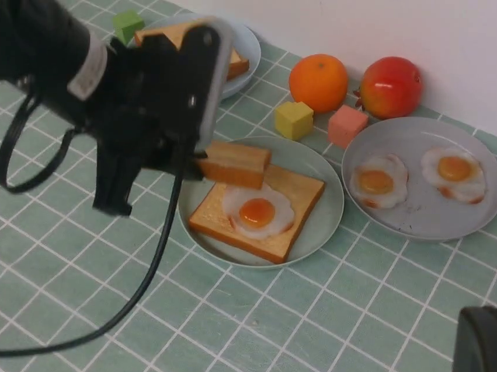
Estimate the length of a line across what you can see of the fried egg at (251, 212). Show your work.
True span ~ 7.3 cm
Opposite edges: (225, 214), (292, 209)
Span in the image = sqrt((292 - 225)**2 + (214 - 209)**2) = 67 px
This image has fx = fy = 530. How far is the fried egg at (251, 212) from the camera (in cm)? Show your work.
Distance = focal length * true span / span in the image = 530 * 7.3 / 67 = 57.7 cm
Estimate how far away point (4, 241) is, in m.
0.579
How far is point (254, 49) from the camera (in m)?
0.750
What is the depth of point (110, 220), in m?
0.597
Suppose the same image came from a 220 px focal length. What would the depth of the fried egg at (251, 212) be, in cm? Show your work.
Distance = focal length * true span / span in the image = 220 * 7.3 / 67 = 24.0 cm
